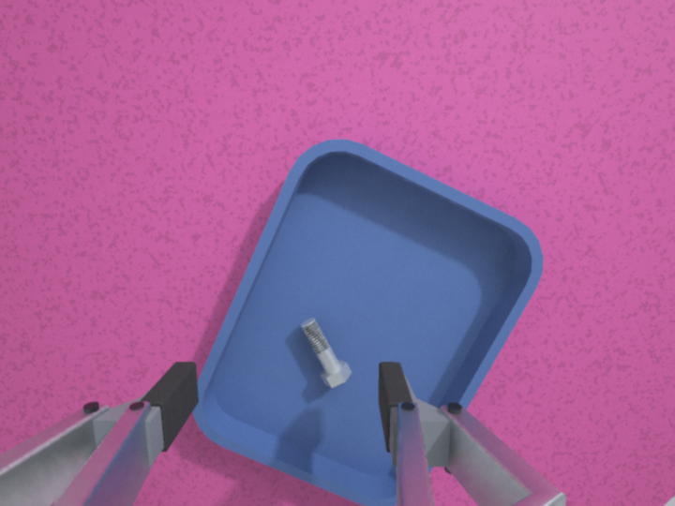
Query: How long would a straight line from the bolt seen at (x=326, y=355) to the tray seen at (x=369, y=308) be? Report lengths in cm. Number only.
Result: 3.0
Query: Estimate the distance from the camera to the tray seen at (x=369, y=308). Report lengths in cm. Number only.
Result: 19.3
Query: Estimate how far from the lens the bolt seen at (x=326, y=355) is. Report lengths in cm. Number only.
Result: 18.6
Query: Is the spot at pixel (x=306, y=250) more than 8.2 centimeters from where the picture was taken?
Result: Yep
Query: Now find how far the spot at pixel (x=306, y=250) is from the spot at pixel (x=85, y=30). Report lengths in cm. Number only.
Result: 13.7
